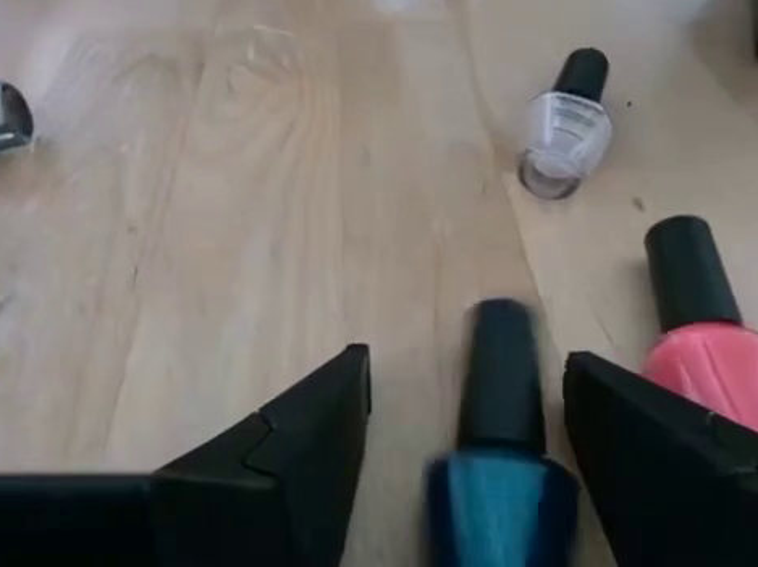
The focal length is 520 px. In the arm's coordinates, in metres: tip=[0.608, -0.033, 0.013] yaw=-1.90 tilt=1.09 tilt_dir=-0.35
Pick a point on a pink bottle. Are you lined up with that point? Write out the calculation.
Pink bottle: at (716, 365)
Going straight down, the gripper lands at: (464, 368)
Error right in the image ≈ 0.046 m
Error up in the image ≈ -0.005 m
Image right, in the arm's axes = (cos(yaw), sin(yaw)) = (cos(-1.90), sin(-1.90)) = (-0.323, -0.946)
Image up, in the arm's axes = (-sin(yaw), cos(yaw)) = (0.946, -0.323)
Move = error right · image right + error up · image up = 0.046 · (-0.323, -0.946) + (-0.005) · (0.946, -0.323) = (-0.020, -0.042) m
New position = tip + move = (0.608, -0.033) + (-0.020, -0.042) = (0.588, -0.075) m
Length of the move = √((-0.020)² + (-0.042)²) = 0.047 m
Lined up (within 0.02 m)? 0.047 ≥ 0.02, so no
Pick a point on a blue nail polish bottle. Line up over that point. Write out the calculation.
Blue nail polish bottle: at (498, 495)
Going straight down, the gripper lands at: (464, 368)
Error right in the image ≈ 0.002 m
Error up in the image ≈ -0.029 m
Image right, in the arm's axes = (cos(yaw), sin(yaw)) = (cos(-1.90), sin(-1.90)) = (-0.323, -0.946)
Image up, in the arm's axes = (-sin(yaw), cos(yaw)) = (0.946, -0.323)
Move = error right · image right + error up · image up = 0.002 · (-0.323, -0.946) + (-0.029) · (0.946, -0.323) = (-0.028, 0.007) m
New position = tip + move = (0.608, -0.033) + (-0.028, 0.007) = (0.580, -0.026) m
Length of the move = √((-0.028)² + 0.007²) = 0.029 m
Lined up before the move (within 0.02 m)? 0.029 ≥ 0.02, so no
